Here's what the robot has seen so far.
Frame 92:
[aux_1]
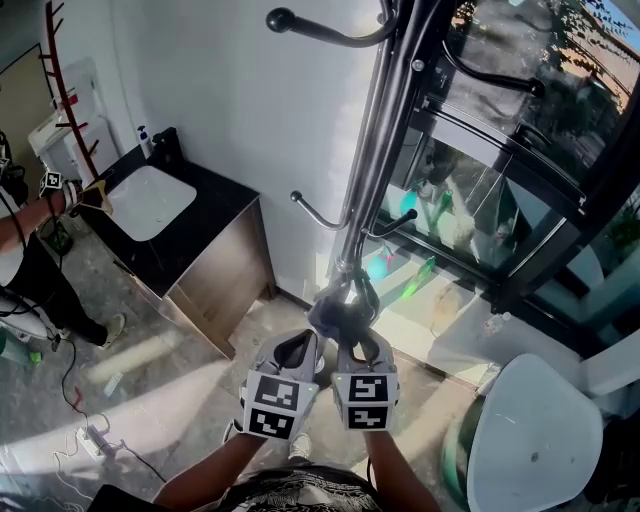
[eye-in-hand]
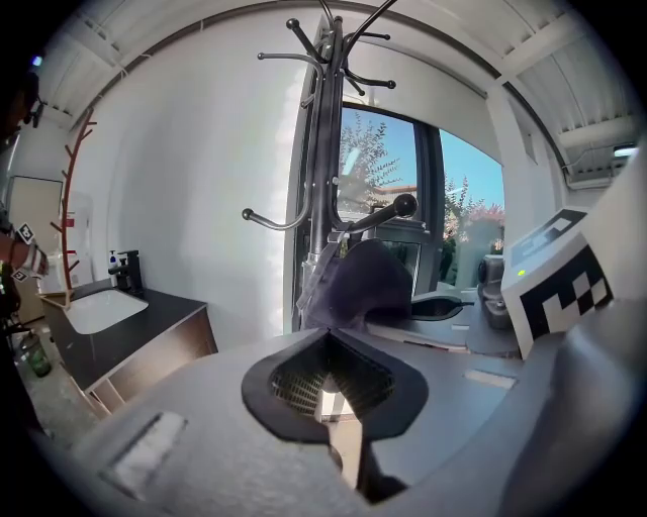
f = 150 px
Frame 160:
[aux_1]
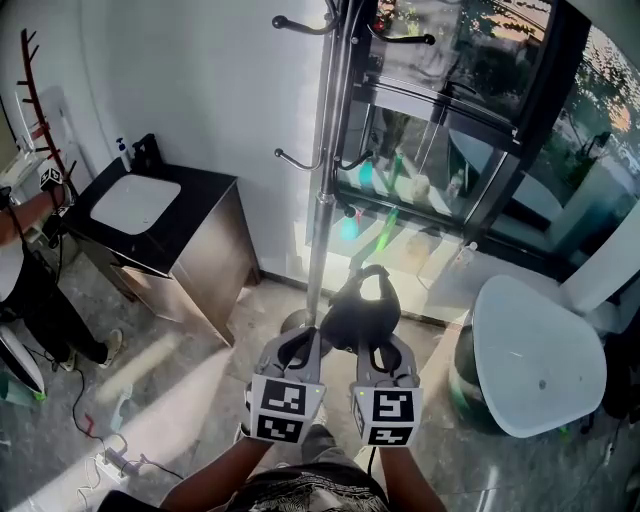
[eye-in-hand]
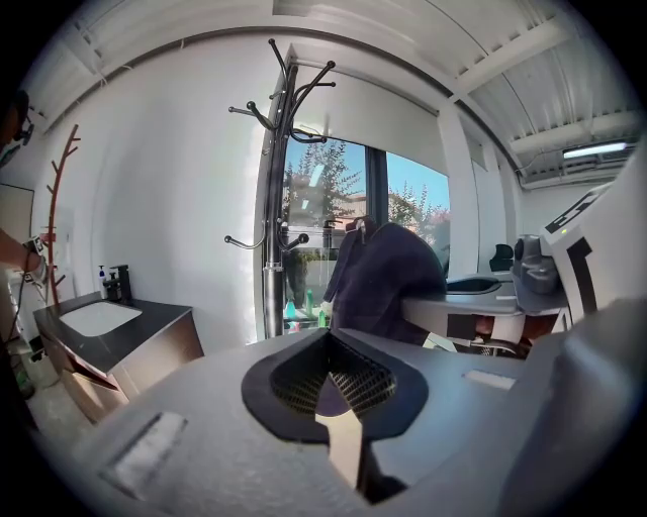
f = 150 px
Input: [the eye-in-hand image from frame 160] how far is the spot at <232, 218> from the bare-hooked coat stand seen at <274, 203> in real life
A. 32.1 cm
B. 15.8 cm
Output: A.
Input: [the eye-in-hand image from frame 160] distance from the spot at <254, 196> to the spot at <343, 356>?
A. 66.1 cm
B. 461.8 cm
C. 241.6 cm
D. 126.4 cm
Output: A.
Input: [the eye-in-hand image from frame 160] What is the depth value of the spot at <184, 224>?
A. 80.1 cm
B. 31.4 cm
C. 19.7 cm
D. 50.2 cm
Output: D.
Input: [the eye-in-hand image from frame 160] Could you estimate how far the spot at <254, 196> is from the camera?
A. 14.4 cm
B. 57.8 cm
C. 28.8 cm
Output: B.
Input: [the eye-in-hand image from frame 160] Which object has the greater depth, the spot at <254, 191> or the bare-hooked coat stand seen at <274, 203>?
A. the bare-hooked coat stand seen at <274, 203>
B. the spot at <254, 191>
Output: B.
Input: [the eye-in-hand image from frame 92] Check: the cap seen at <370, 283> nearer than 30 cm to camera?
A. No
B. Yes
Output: B.
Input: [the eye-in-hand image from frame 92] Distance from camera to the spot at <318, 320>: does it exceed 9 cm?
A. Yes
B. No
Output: A.
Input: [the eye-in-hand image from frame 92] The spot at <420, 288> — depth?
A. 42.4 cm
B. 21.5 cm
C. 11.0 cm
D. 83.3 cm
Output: D.
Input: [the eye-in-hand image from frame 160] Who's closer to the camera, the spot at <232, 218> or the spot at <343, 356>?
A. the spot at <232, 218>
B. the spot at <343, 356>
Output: B.
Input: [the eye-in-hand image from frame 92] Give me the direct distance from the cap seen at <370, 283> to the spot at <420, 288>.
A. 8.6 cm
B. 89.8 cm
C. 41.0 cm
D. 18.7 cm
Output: B.
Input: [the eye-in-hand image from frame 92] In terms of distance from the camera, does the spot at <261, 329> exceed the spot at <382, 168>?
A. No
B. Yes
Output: A.
